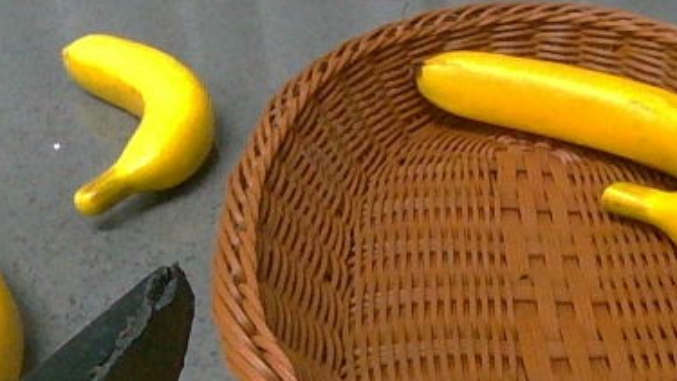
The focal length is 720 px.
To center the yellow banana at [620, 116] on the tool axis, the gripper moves 9.8 cm right and 10.6 cm down.
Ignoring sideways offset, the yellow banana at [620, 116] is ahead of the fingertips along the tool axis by 22.9 cm.
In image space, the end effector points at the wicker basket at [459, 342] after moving down.
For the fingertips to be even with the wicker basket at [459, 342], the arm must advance 11.9 cm.
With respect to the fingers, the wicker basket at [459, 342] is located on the right.
